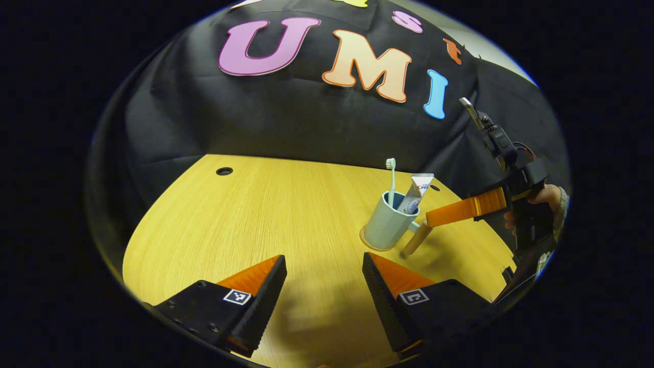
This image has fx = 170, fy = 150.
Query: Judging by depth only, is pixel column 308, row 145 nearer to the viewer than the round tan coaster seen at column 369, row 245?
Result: no
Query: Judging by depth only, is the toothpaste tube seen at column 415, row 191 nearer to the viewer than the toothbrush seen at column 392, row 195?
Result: yes
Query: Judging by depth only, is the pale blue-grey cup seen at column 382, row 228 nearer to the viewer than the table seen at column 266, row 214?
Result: yes
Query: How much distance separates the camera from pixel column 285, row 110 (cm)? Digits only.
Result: 44.6
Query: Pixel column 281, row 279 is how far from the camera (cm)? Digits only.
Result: 12.2
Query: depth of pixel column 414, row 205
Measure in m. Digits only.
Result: 0.236
